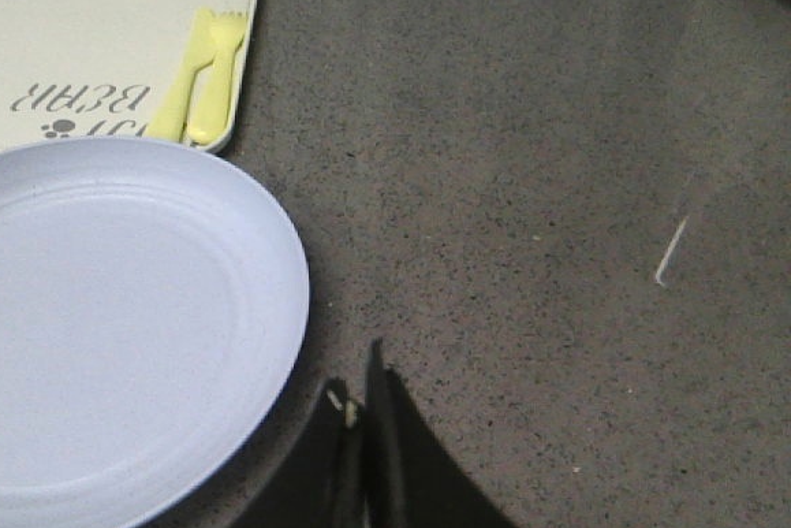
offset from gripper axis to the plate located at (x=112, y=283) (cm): 12.5 to the left / 6.9 down
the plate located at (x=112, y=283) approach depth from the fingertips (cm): 21.6
